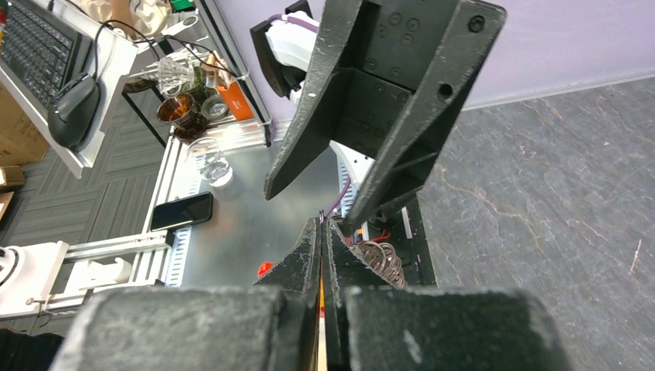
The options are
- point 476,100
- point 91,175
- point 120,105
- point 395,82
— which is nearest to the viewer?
point 395,82

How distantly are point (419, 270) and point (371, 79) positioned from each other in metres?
0.476

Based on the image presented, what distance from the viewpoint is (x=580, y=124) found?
67.8 cm

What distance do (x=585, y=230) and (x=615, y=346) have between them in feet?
0.594

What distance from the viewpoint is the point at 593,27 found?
67.1 centimetres

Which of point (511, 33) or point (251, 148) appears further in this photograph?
point (251, 148)

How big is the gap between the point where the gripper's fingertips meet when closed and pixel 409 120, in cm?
6.3

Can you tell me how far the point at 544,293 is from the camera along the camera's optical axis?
52.7cm

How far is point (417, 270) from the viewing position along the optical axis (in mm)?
592

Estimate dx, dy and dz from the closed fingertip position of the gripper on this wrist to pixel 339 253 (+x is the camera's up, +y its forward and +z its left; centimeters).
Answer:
(-0.3, -4.9, -0.6)

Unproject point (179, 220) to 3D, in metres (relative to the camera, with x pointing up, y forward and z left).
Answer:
(-0.077, 0.740, 0.327)

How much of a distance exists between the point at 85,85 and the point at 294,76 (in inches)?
11.15

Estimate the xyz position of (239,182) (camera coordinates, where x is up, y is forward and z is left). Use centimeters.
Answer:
(0.8, 78.0, 20.2)

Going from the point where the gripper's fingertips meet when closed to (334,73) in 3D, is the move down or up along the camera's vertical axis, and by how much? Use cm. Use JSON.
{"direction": "up", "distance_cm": 7.3}

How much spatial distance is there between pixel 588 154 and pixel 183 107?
0.925 m

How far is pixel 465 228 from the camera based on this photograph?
61.2 centimetres

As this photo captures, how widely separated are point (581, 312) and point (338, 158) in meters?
0.511

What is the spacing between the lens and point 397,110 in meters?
0.190

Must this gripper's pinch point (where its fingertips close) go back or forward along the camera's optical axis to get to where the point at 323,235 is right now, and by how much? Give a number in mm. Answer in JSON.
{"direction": "back", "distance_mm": 28}

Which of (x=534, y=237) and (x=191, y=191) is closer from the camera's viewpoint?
(x=534, y=237)

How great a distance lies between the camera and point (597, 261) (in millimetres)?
535

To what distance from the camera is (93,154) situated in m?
0.438

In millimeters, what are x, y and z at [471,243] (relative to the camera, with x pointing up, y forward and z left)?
(-103, 594, -261)

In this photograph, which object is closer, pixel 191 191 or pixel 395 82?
pixel 395 82

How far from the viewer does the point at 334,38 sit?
0.546 feet

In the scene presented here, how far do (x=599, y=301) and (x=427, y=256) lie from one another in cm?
25.9

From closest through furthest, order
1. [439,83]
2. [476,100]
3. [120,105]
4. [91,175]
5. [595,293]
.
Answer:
[439,83] < [595,293] < [476,100] < [91,175] < [120,105]
